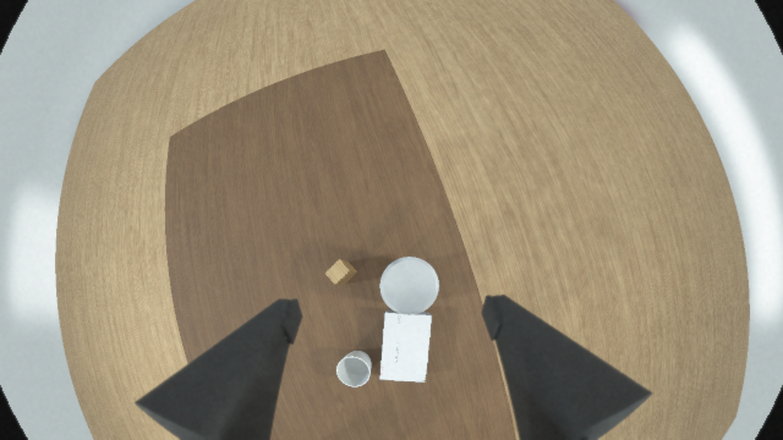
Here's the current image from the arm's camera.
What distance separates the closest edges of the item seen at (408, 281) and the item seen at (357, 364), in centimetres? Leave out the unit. 9.4
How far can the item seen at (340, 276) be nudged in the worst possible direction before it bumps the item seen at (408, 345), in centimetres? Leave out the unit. 7.5
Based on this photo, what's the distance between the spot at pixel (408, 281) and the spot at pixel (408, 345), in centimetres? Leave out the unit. 12.6
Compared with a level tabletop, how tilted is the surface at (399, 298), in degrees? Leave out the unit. 0
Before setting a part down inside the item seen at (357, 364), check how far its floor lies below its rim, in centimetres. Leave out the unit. 4.1
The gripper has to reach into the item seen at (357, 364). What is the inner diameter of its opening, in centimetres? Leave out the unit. 4.6
